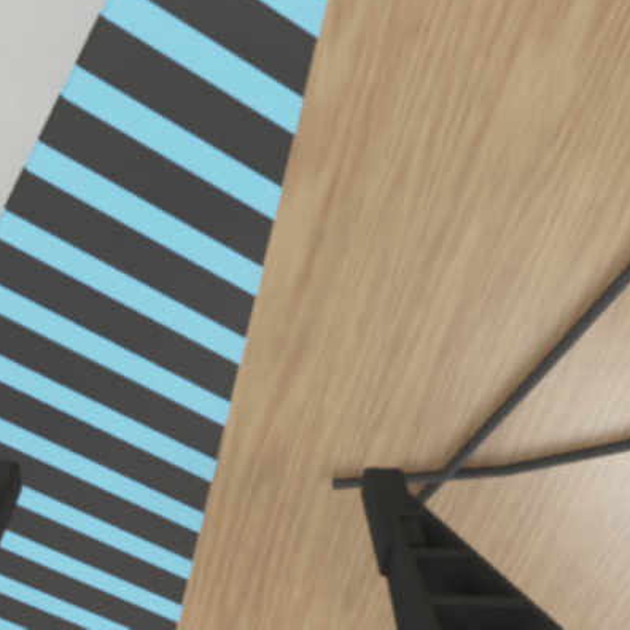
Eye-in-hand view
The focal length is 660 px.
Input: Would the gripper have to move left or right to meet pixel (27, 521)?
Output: For pixel (27, 521), it's left.
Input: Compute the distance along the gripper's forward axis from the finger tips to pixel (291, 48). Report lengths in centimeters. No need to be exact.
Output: Roughly 10 centimeters ahead of the tips.
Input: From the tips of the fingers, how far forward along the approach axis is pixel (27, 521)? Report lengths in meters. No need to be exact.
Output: Close to 0.12 meters.
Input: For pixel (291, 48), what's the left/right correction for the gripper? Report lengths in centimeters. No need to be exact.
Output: Roughly 3 centimeters to the right for pixel (291, 48).
